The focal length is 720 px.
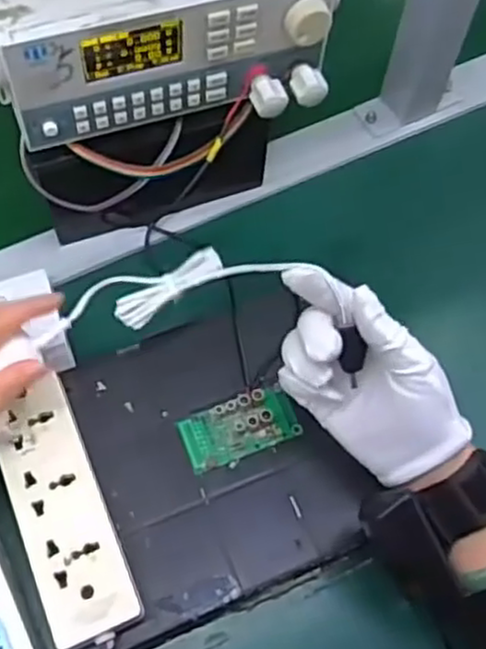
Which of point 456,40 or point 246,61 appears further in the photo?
point 456,40

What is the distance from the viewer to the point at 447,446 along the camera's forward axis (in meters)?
0.41

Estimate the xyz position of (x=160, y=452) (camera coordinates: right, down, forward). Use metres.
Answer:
(-0.056, 0.087, 0.491)

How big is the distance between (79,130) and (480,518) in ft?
1.14

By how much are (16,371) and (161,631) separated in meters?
0.18

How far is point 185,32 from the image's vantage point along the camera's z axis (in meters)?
0.44

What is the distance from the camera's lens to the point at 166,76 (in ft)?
1.53

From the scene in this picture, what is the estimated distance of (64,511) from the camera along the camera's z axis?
441 millimetres

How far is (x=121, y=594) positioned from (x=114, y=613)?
0.01m

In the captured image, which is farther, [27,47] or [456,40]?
[456,40]

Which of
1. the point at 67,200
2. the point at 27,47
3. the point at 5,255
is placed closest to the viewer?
the point at 27,47

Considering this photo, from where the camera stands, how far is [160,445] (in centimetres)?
49.3

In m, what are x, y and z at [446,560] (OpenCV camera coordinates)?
(0.118, 0.137, 0.419)

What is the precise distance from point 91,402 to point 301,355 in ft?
0.56

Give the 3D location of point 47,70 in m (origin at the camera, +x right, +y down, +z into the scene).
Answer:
(-0.117, -0.152, 0.426)

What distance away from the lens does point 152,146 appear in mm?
507

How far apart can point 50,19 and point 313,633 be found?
16.00 inches

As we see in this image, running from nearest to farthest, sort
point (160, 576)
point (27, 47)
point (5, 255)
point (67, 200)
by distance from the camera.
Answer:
point (27, 47) → point (160, 576) → point (67, 200) → point (5, 255)

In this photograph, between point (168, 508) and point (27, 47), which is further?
point (168, 508)

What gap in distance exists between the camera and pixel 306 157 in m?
0.63

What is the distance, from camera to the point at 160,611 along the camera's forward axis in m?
0.44

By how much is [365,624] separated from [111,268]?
12.79 inches

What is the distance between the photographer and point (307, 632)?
461 mm
